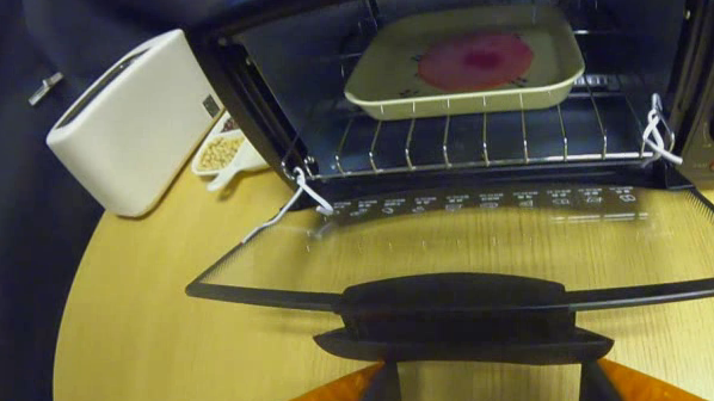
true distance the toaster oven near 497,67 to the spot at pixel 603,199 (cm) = 12.4
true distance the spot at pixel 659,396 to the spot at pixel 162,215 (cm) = 46.6
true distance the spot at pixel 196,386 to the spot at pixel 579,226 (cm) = 31.1
